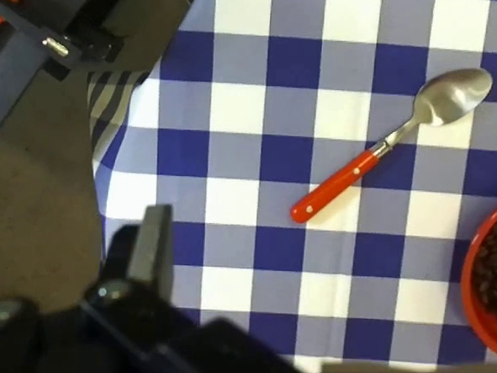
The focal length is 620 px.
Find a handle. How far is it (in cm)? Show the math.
Pixel: (307, 208)
Endpoints: (292, 219), (375, 154)
Apparent span = sqrt((375 - 292)**2 + (219 - 154)**2) = 105 px
Physical span ~ 8.9 cm
Distance = focal length * physical span / apparent span = 620 * 8.9 / 105 = 52.6 cm
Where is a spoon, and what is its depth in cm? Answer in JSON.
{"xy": [452, 92], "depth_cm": 51.0}
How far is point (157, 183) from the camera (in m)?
0.534
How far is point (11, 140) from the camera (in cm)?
137.4
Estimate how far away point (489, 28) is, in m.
0.504
